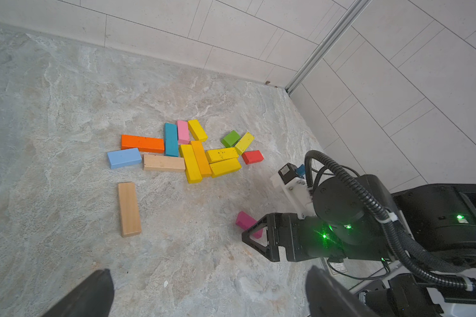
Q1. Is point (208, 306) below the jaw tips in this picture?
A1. yes

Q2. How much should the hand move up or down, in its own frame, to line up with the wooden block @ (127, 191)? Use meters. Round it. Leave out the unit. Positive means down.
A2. 0.13

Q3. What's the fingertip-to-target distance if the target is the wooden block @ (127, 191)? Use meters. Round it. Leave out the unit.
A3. 0.32

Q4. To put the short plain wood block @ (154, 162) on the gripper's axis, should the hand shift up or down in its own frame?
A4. down

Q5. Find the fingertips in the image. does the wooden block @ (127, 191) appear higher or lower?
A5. higher

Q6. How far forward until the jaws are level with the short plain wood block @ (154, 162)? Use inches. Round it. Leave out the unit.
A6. 13

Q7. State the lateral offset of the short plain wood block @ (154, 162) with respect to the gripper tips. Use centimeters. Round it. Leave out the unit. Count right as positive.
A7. -11

